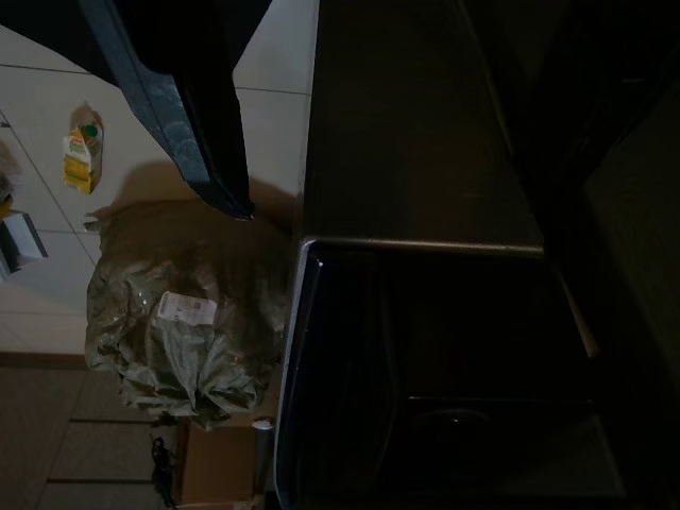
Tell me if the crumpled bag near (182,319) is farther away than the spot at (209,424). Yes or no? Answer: No
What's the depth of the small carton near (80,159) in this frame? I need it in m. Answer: 0.965 metres
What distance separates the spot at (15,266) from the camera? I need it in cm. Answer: 133.8 centimetres
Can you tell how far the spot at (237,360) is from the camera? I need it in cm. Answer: 100.0 centimetres
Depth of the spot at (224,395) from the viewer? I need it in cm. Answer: 105.7 centimetres
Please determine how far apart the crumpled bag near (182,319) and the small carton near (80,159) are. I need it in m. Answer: 0.437 metres
